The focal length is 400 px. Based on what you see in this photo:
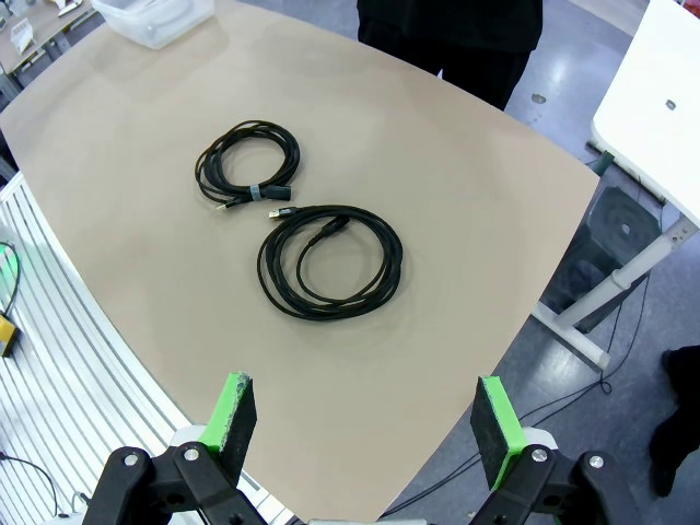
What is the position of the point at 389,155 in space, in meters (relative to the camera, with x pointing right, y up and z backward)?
(0.052, 0.156, -0.522)

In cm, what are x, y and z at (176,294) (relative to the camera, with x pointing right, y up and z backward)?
(-21.6, -3.0, -45.8)

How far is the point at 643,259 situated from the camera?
75.3cm

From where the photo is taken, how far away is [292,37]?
649mm

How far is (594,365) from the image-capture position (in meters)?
1.155

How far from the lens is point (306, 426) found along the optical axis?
0.393m

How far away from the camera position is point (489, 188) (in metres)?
0.495

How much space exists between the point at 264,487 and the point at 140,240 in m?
0.357

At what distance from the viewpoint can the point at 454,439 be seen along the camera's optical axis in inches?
43.07

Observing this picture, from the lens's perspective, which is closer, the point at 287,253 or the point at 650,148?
the point at 287,253

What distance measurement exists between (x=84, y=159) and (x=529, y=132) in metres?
0.736

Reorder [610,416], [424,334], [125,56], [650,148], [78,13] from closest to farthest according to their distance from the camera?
[424,334], [650,148], [125,56], [610,416], [78,13]

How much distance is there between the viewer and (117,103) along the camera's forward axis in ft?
2.026

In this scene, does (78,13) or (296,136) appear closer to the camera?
(296,136)

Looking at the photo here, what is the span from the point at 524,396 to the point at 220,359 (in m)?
1.045

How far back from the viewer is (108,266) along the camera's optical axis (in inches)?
18.88

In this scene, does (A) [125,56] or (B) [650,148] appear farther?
(A) [125,56]

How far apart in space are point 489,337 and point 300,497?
267mm

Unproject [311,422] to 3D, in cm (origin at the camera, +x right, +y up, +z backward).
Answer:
(-4.2, -15.9, -39.5)

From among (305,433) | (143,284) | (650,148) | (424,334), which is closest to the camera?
(305,433)

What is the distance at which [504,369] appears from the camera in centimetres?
118.1

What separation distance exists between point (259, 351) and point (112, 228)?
30.0 centimetres

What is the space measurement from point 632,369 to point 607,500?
1455 millimetres
